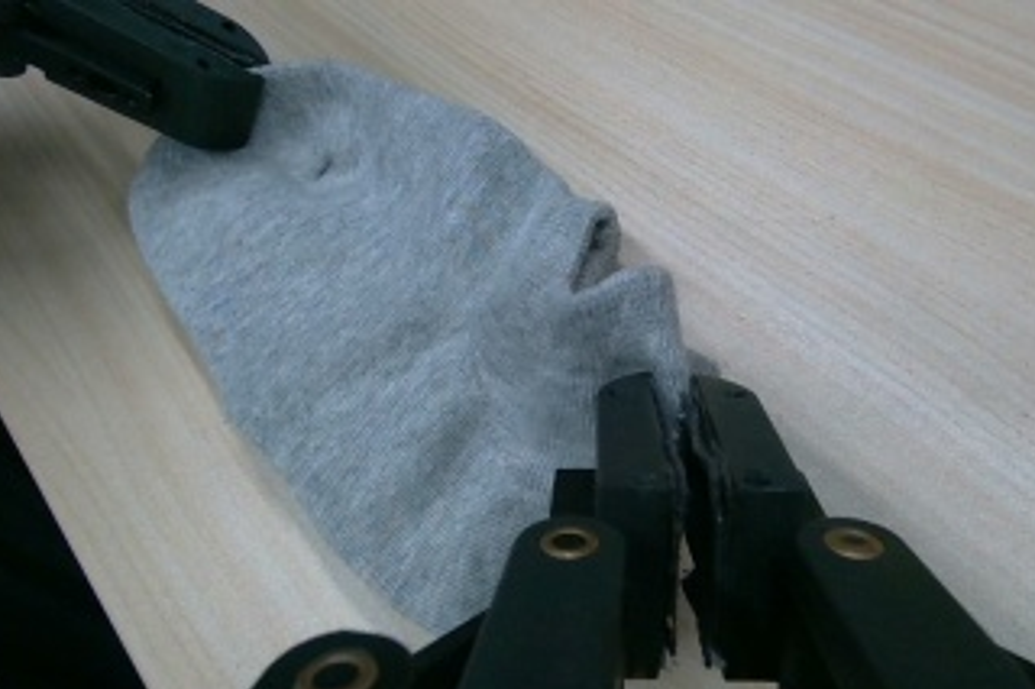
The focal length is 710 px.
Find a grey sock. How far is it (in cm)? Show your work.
Location: (409, 305)
Edges: (252, 443), (535, 159)
Span in the image = √((535 − 252)² + (443 − 159)²) = 401 px
Actual span ≈ 8.1 cm
Distance = focal length × actual span ÷ span in the image = 710 × 8.1 ÷ 401 = 14.3 cm
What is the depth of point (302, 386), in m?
0.141
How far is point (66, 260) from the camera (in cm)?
18.9
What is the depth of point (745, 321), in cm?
14.3
